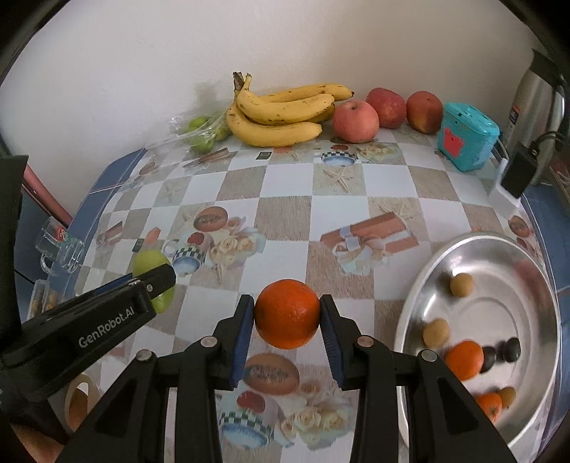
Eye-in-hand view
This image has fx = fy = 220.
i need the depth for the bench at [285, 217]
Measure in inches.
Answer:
9.9 in.
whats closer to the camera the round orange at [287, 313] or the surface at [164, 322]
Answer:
The round orange at [287, 313].
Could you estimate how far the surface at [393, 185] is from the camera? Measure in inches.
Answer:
9.5 in.
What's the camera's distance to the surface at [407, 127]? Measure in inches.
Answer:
12.1 in.
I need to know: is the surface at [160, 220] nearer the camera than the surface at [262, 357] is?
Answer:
No.
